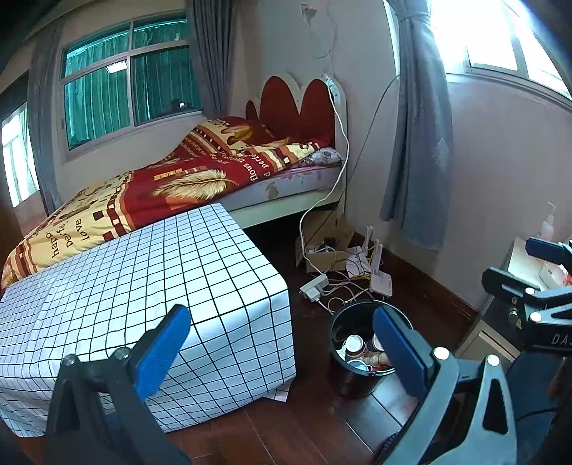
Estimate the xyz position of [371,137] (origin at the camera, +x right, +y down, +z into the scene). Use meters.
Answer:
(0.457, -0.523, 0.918)

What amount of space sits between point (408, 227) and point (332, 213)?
55.4 cm

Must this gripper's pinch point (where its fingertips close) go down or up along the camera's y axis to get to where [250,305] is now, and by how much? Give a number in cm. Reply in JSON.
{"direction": "down", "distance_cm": 7.0}

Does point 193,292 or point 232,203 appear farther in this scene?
point 232,203

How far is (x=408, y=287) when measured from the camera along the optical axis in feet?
3.029

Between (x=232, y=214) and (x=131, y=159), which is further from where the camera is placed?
(x=131, y=159)

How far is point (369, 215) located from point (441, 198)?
54.9 centimetres

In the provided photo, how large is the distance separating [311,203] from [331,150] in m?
0.306

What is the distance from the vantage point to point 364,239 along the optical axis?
1201mm

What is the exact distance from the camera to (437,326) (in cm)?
70.1

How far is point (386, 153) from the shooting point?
34.67 inches

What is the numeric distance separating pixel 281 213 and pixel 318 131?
0.562 metres

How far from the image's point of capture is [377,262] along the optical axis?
987 mm

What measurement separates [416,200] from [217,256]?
671mm

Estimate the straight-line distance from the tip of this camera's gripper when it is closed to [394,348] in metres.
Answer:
0.073

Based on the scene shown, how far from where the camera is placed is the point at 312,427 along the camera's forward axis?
0.471 metres

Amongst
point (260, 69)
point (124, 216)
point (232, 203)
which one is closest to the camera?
point (124, 216)

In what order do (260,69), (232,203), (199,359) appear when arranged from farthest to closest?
(260,69)
(232,203)
(199,359)

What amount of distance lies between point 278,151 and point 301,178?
0.169 meters

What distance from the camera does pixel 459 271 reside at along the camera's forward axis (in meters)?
0.696

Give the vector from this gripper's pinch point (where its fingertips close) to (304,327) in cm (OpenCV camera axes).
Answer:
(10.0, 29.5, 68.2)

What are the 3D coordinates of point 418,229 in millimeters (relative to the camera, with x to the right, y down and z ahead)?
(498, -51, 671)

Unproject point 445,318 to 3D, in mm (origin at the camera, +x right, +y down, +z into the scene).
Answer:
(734, 332, 719)

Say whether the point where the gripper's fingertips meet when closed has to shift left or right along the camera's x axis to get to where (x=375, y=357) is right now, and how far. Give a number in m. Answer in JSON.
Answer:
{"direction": "right", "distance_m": 0.277}

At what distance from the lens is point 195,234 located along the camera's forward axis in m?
0.594

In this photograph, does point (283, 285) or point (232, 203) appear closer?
point (283, 285)

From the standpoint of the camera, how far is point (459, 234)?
665 millimetres
